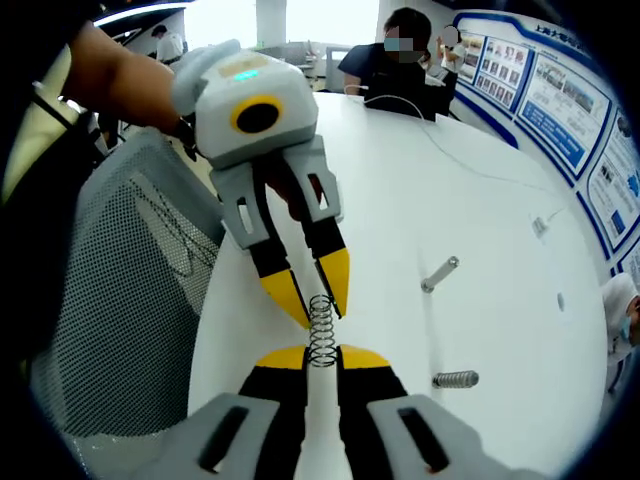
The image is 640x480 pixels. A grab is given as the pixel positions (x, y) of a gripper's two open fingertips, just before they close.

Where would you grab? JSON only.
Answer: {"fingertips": [[424, 253], [453, 298]]}

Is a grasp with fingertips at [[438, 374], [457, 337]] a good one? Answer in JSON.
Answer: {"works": false, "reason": "slips"}

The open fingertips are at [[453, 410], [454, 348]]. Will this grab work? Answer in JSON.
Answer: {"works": true}

